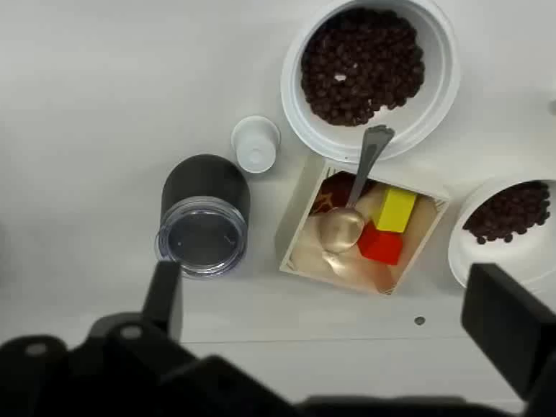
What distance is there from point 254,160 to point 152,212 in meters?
0.15

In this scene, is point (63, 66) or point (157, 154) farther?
point (157, 154)

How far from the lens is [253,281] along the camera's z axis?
0.64 meters

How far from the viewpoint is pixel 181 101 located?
51.8 centimetres

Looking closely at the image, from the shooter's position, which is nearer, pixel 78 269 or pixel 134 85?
pixel 134 85

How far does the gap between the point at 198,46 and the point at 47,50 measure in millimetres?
142

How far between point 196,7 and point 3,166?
0.26 metres

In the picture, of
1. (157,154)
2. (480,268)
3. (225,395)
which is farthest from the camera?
(157,154)

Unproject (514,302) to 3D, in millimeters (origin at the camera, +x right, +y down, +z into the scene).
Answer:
(59, 24, 140)

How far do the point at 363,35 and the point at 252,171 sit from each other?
159mm

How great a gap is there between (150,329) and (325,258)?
496 mm

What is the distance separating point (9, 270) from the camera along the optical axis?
0.60m

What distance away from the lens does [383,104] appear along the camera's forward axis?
1.743 ft

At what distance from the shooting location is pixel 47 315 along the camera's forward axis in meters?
0.64

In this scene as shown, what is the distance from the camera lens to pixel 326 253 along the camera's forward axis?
0.61m

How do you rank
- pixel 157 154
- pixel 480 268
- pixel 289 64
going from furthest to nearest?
pixel 157 154 → pixel 289 64 → pixel 480 268

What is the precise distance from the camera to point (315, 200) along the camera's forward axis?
56.9 centimetres

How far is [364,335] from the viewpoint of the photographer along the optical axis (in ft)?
2.31

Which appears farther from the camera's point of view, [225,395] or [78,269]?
[78,269]

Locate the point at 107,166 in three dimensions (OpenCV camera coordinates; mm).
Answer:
(-181, -45, 547)

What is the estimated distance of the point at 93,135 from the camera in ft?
1.73

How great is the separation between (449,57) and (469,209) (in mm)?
165

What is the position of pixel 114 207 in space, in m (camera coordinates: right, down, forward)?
(-0.181, -0.002, 0.572)
